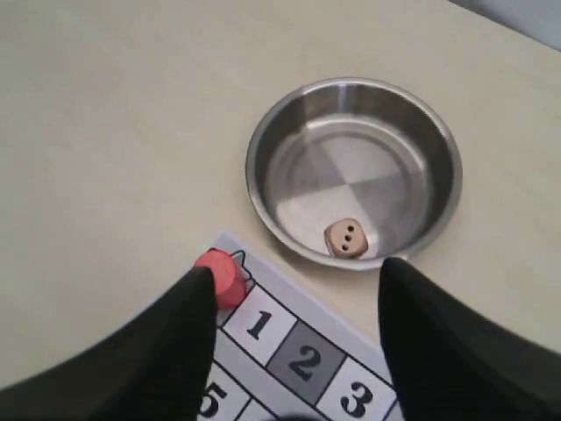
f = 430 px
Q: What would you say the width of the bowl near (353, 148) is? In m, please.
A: 0.176 m
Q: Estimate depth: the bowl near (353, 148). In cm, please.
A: 41.4 cm
